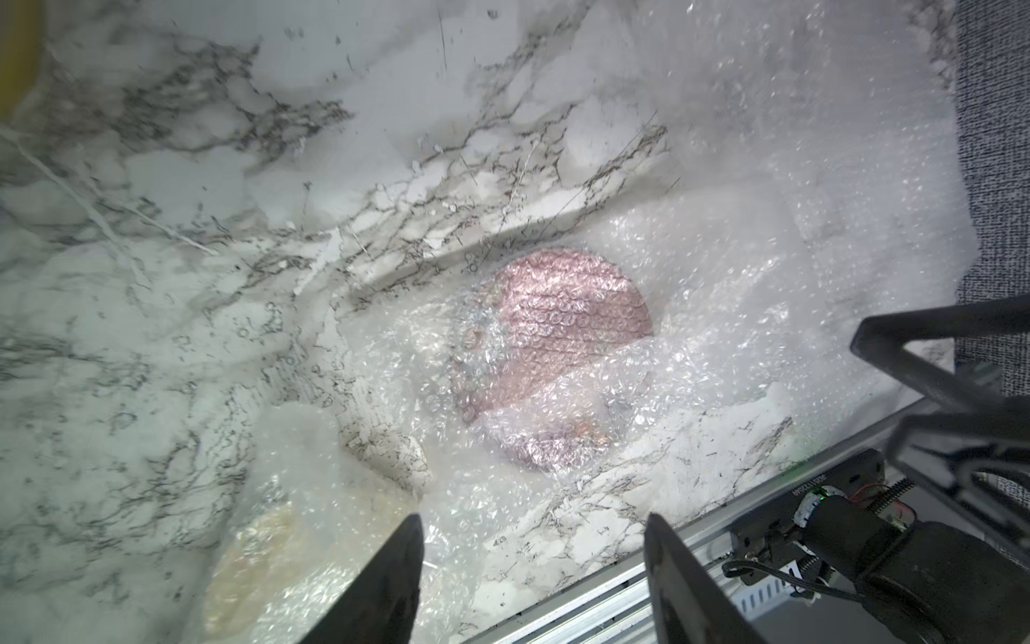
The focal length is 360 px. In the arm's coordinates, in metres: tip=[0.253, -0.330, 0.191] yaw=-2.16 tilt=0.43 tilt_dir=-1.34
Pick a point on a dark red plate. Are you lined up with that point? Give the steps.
Dark red plate: pixel (557, 346)
Going straight down, the gripper lands at: (453, 362)
Offset right in the image ~ 0.081 m
Offset up in the image ~ 0.007 m
Image right, in the arm's axes = (cos(yaw), sin(yaw)) = (cos(-2.16), sin(-2.16)) = (-0.556, -0.831)
Image up, in the arm's axes = (-sin(yaw), cos(yaw)) = (0.831, -0.556)
Move = offset right * image right + offset up * image up = 0.081 * (-0.556, -0.831) + 0.007 * (0.831, -0.556) = (-0.039, -0.071) m
Target = tip + move = (0.253, -0.330) + (-0.039, -0.071) = (0.214, -0.401) m
Distance to move = sqrt((-0.039)**2 + (-0.071)**2) = 0.081 m
Lined up (within 0.02 m)? 0.081 >= 0.02, so no
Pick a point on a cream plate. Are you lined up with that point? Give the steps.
Cream plate: pixel (262, 557)
Going straight down, the gripper lands at: (453, 362)
Offset right in the image ~ -0.123 m
Offset up in the image ~ -0.100 m
Image right, in the arm's axes = (cos(yaw), sin(yaw)) = (cos(-2.16), sin(-2.16)) = (-0.556, -0.831)
Image up, in the arm's axes = (-sin(yaw), cos(yaw)) = (0.831, -0.556)
Move = offset right * image right + offset up * image up = -0.123 * (-0.556, -0.831) + (-0.100) * (0.831, -0.556) = (-0.015, 0.158) m
Target = tip + move = (0.253, -0.330) + (-0.015, 0.158) = (0.238, -0.172) m
Distance to move = sqrt((-0.015)**2 + 0.158**2) = 0.159 m
Lined up (within 0.02 m)? 0.159 >= 0.02, so no
